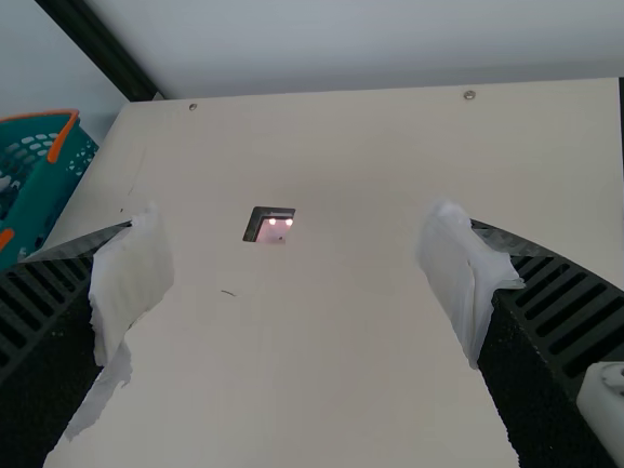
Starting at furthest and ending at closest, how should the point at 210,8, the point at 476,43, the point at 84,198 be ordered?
the point at 84,198 > the point at 210,8 > the point at 476,43

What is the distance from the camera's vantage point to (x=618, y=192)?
41.0 centimetres

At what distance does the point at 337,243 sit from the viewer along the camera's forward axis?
19.56 inches

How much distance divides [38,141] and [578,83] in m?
0.960

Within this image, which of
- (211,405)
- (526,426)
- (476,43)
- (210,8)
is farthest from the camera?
(210,8)

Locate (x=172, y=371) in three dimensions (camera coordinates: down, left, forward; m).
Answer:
(0.161, 0.163, 0.498)

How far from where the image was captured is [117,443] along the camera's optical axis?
0.480 m

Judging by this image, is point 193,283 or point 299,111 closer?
point 193,283

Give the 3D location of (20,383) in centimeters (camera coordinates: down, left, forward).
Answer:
(2.2, 4.4, 6.4)

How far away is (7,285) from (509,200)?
0.457 metres

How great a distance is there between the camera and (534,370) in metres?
0.072

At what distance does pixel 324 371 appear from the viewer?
0.435m

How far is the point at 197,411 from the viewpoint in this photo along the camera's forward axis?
46.4 cm

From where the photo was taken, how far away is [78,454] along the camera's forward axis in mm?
491

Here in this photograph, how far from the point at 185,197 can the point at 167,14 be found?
0.284 m

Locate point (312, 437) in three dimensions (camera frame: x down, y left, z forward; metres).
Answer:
(0.197, 0.000, 0.410)

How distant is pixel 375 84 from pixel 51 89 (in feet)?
2.275

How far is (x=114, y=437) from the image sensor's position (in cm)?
48.6

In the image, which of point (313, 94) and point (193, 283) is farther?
point (313, 94)

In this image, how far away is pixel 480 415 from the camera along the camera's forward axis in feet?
1.209

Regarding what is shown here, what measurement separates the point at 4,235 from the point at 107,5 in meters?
0.385

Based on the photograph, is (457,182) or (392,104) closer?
(457,182)

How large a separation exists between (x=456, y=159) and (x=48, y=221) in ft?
2.082
